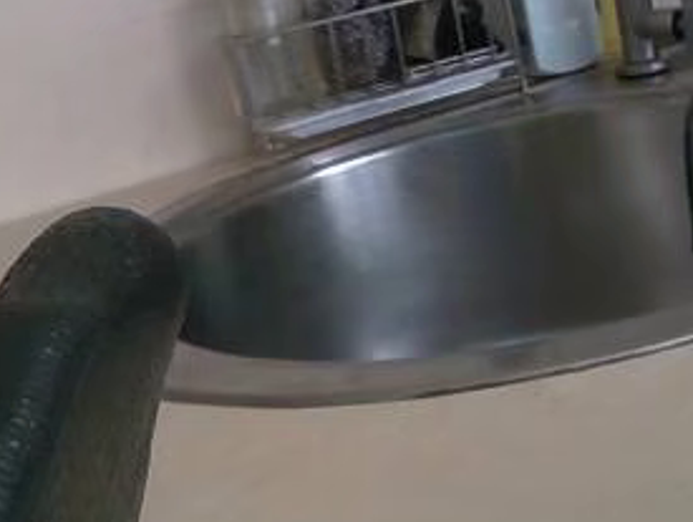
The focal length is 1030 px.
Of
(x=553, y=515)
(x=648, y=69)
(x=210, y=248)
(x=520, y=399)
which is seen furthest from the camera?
(x=648, y=69)

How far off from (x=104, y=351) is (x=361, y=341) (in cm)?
59.0

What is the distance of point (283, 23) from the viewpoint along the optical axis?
2.308 ft

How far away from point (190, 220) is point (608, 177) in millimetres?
274

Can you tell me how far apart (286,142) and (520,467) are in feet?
1.539

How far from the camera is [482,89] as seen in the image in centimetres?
73.2

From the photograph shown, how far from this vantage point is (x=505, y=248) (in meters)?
0.702

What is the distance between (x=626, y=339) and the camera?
311 mm

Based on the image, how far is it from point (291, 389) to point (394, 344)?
34.6 cm

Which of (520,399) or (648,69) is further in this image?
(648,69)

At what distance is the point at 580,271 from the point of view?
0.698 meters

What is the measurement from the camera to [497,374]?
313 millimetres

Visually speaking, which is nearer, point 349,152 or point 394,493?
point 394,493

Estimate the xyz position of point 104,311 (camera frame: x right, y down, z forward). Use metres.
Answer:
(-0.020, 0.004, 0.085)

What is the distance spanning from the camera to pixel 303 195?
66.4 cm

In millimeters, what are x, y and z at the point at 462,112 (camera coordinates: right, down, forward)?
(82, -106, 718)

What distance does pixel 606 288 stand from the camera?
69.6 cm

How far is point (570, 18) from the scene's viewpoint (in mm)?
741

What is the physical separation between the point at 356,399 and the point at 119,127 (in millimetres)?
464

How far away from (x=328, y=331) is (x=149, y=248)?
1.835ft

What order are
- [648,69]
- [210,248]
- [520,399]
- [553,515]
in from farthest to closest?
1. [648,69]
2. [210,248]
3. [520,399]
4. [553,515]

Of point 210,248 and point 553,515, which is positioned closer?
point 553,515

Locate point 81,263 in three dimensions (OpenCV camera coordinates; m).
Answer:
(-0.023, 0.000, 0.091)
